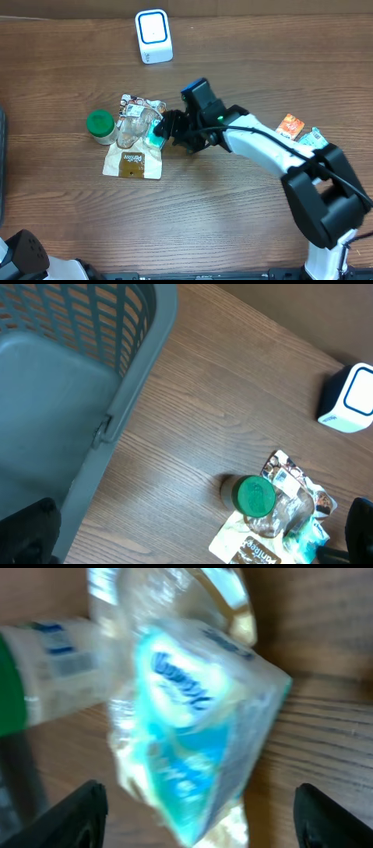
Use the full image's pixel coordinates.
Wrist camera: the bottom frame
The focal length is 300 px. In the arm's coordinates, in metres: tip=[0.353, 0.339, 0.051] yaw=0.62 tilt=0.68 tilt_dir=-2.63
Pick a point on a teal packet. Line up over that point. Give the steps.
Teal packet: at (192, 725)
Going straight down, the gripper lands at: (226, 780)
Error right in the picture ≈ -0.010 m
Error up in the picture ≈ 0.020 m
Picture right, in the arm's axes = (cos(yaw), sin(yaw)) = (cos(0.62), sin(0.62)) = (0.814, 0.581)
Picture up, in the arm's axes = (-sin(yaw), cos(yaw)) = (-0.581, 0.814)
Move = error right × picture right + error up × picture up = -0.010 × (0.814, 0.581) + 0.020 × (-0.581, 0.814) = (-0.020, 0.010) m
Goal = tip + move = (0.353, 0.339) + (-0.020, 0.010) = (0.333, 0.349) m
Length of the move = √((-0.020)² + 0.010²) = 0.022 m
Lined up before moving (within 0.02 m)? 0.022 ≥ 0.02, so no
